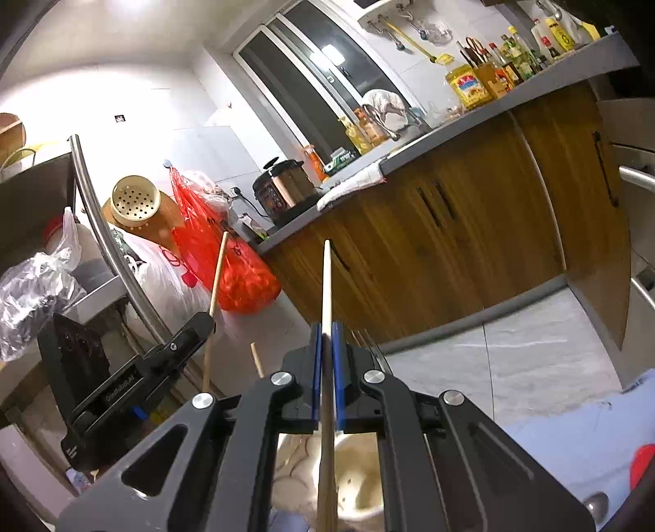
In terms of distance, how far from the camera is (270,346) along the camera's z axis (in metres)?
1.035

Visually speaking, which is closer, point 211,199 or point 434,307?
point 211,199

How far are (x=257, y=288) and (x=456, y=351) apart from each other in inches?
33.56

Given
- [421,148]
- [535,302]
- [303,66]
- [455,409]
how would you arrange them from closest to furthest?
[455,409] < [421,148] < [535,302] < [303,66]

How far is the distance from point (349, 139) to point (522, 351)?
1.441 meters

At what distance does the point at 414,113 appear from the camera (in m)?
1.013

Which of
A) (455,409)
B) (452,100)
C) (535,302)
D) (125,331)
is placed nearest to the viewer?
(455,409)

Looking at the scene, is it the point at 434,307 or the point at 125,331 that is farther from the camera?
the point at 434,307

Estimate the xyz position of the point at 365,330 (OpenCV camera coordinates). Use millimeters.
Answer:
(194, 292, 1147)

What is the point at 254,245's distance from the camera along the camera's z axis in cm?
110.5

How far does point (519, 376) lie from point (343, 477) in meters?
0.820

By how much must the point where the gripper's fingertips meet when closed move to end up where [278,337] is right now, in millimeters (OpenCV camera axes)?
(-206, 270, 959)

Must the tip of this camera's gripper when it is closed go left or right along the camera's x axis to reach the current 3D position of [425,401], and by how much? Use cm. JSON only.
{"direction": "right", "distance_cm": 3.2}

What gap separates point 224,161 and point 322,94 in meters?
0.770

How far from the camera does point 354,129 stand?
128.6 centimetres

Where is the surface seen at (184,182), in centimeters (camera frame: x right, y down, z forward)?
(-58.9, -36.4, 90.1)

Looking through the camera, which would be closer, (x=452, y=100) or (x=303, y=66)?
(x=452, y=100)

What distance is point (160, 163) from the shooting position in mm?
889

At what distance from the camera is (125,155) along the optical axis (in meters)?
0.745

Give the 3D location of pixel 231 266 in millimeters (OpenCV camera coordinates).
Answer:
(-342, -9, 889)

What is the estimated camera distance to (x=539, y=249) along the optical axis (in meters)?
0.680

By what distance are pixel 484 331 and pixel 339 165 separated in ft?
3.868

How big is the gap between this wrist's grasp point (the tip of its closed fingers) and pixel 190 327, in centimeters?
11.3

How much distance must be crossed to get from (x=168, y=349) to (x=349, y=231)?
852 millimetres

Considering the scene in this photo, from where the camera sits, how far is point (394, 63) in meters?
1.001

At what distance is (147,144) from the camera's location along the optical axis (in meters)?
0.851

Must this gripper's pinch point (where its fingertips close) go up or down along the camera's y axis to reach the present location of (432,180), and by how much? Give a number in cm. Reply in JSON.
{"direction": "up", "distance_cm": 33.1}
